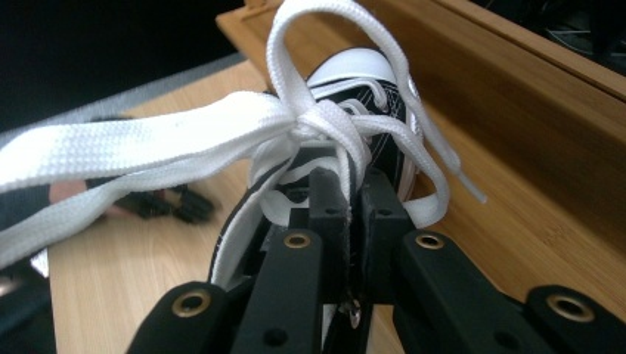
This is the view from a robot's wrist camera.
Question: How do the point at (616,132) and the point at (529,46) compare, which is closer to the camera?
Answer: Going with the point at (616,132).

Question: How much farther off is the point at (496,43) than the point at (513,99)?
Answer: Something like 40 mm.

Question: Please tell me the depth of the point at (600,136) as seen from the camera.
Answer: The camera is 224 mm from the point at (600,136).

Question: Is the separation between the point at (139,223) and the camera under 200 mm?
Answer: No.

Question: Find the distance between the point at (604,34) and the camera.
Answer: Somewhere near 1317 mm.

